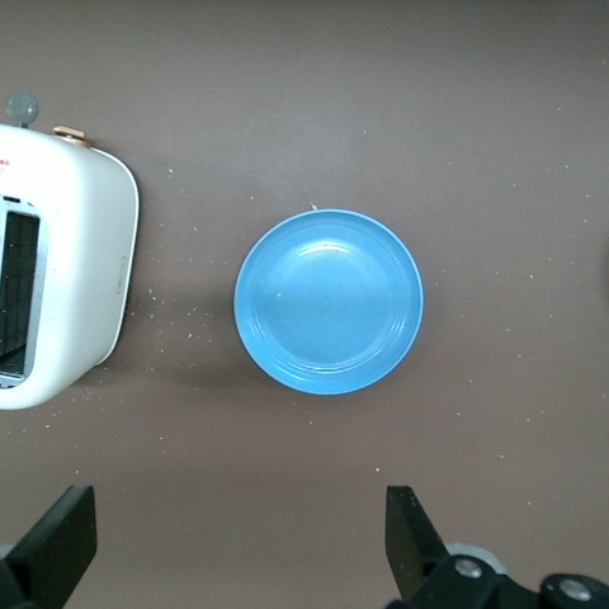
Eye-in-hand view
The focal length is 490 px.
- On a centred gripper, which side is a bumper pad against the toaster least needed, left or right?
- right
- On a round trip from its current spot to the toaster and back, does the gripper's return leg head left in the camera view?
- no
